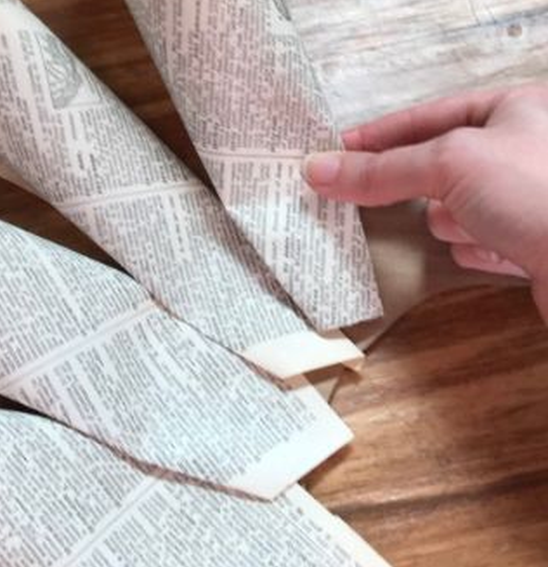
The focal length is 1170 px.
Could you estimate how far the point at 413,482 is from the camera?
688mm

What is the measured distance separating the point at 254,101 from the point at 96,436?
0.69ft

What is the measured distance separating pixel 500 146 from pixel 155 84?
23 cm

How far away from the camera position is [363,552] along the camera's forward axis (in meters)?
0.66

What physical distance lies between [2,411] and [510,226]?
0.29 metres

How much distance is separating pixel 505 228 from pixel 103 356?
0.76 ft

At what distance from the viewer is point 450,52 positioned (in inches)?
29.6

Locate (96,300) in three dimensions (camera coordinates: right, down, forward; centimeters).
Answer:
(-10, 1, 66)

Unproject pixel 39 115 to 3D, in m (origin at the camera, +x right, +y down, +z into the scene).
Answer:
(-0.13, -0.10, 0.66)

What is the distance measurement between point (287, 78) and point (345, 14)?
3.9 inches

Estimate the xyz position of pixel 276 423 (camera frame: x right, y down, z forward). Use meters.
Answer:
(0.00, 0.08, 0.67)

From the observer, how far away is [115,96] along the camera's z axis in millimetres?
702

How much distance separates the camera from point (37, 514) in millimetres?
631

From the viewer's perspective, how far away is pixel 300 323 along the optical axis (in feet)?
2.25

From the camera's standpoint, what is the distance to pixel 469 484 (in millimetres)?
689

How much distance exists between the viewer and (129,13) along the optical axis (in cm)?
73

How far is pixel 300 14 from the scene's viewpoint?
75 cm

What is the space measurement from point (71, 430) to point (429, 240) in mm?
238
